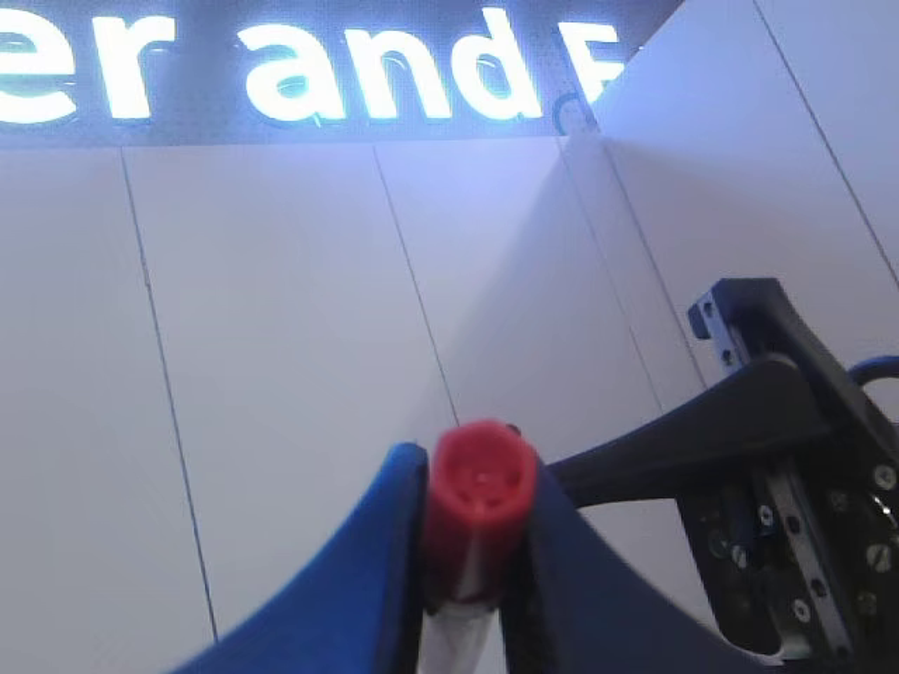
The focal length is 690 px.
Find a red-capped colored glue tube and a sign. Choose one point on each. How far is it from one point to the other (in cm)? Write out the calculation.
Red-capped colored glue tube: pixel (482, 485), depth ≈ 7.7 cm
Sign: pixel (173, 73), depth ≈ 166.0 cm
Offset in the image plane ≈ 89.0 cm
Depth offset = 166.0 - 7.7 = 158.3 cm
Total distance = sqrt(offset in the image plane^2 + depth offset^2) = sqrt(89.0^2 + 158.3^2) = 181.6 cm
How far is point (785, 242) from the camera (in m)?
1.136
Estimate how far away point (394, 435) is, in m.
1.004
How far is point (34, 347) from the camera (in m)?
0.865
